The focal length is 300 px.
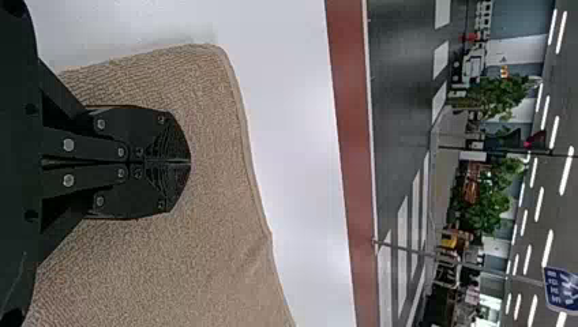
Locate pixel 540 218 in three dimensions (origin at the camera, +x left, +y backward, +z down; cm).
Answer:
(-752.3, -874.4, 169.2)

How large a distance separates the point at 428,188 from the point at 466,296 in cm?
493.1

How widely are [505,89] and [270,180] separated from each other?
371.39 inches

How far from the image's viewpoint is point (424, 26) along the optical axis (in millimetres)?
4776

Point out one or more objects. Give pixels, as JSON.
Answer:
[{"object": "towel", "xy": [211, 252]}]

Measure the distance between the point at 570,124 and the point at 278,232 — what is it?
9.720 meters

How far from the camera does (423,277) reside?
719.5 cm

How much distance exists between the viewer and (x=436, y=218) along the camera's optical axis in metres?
7.755

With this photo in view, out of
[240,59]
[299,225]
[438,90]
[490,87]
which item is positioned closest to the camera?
[240,59]

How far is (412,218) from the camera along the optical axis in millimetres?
5243

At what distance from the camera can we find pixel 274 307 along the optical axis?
35.4cm

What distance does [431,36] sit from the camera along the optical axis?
5255mm

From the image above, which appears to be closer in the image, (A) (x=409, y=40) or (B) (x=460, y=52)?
(A) (x=409, y=40)

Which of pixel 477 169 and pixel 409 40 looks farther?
pixel 477 169

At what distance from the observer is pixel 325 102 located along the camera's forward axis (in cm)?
40.4

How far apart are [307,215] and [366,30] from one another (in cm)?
275.7

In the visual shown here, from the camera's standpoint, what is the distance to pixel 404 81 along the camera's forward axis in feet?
13.253

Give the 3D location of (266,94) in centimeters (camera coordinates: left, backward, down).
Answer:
(2.3, -30.3, -6.9)
